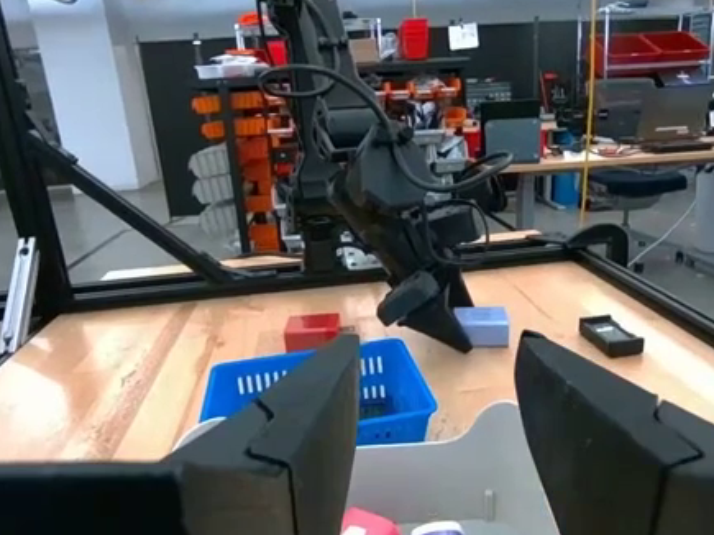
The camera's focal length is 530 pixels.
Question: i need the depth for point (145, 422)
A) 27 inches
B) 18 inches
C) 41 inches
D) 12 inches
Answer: B

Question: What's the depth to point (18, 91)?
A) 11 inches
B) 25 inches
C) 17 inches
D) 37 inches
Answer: B

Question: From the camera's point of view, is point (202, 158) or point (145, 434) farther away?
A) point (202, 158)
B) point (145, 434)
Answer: A

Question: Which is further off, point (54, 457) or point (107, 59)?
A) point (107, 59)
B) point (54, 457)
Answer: A

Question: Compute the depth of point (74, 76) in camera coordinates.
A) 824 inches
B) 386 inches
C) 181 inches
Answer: C

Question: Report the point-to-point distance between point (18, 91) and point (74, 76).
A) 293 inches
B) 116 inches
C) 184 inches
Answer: C

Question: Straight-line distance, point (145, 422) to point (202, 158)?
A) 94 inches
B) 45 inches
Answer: A

